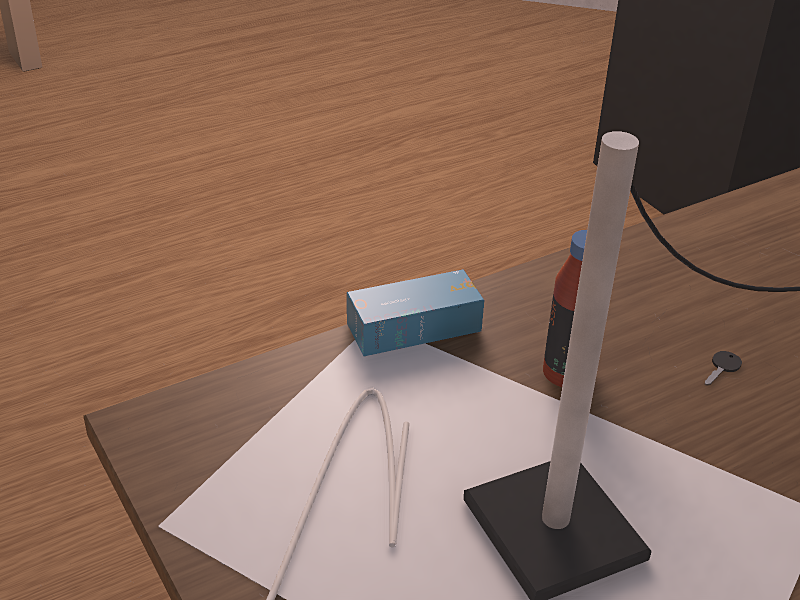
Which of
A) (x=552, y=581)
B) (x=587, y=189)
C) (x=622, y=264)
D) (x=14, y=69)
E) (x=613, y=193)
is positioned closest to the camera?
(x=613, y=193)

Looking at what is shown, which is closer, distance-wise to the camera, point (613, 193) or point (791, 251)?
point (613, 193)

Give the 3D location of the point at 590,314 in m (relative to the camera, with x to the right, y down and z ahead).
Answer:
(0.126, 0.010, 0.728)

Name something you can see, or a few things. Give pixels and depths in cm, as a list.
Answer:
- key (724, 364): 104.0 cm

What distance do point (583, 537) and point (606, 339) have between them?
0.876 feet

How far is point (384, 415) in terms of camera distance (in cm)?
96.9

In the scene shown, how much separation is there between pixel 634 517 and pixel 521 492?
0.09 m

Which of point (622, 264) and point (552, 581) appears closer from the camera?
point (552, 581)

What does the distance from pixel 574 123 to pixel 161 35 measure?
1.41m

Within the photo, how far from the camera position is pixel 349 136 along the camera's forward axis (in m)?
3.13

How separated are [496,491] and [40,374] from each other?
1.65 meters

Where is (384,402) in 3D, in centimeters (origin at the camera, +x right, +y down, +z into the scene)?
(-1.4, 9.2, 98.2)

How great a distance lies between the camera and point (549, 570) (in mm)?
828

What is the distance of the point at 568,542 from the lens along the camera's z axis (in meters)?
0.85

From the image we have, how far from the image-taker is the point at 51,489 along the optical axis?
205.9 centimetres

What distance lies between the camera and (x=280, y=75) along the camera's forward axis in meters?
3.42

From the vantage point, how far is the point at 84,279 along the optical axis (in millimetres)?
2571

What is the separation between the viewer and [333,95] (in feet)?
10.91
